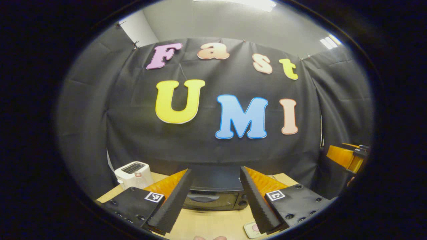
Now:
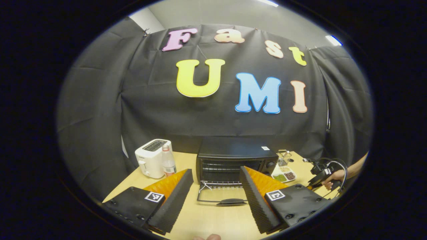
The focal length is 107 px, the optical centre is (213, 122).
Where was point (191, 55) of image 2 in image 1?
[172, 75]
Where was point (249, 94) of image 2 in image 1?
[231, 119]
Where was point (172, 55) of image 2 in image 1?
[155, 74]
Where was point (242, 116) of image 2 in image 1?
[224, 142]
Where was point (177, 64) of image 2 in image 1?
[157, 85]
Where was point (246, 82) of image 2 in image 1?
[227, 106]
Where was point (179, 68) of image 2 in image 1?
[159, 90]
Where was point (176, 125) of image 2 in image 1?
[156, 150]
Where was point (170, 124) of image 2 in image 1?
[150, 148]
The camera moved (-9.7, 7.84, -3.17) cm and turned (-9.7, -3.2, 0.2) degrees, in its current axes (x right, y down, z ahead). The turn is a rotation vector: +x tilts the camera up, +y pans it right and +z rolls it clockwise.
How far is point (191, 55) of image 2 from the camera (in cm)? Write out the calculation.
Same point in image 1: (172, 75)
Lens distortion: too large to triangulate
Estimated depth ≈ 63.7 cm
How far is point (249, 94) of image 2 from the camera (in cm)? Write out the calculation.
Same point in image 1: (231, 119)
Lens distortion: too large to triangulate
Estimated depth ≈ 67.4 cm
